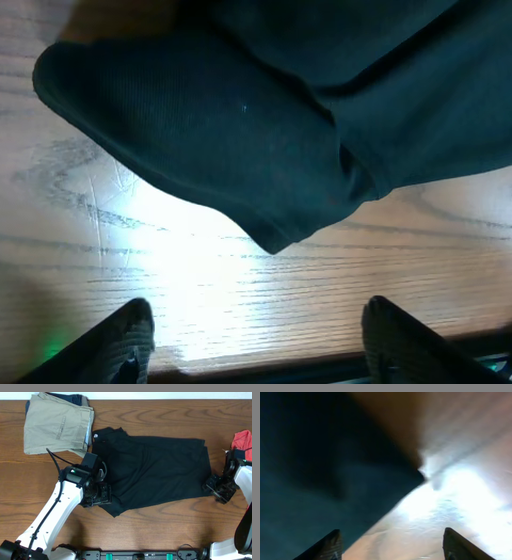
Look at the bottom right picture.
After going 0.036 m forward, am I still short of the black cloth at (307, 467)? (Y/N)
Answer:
N.
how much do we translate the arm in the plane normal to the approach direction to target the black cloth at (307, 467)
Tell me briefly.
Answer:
Slide 0.053 m left and 0.036 m up.
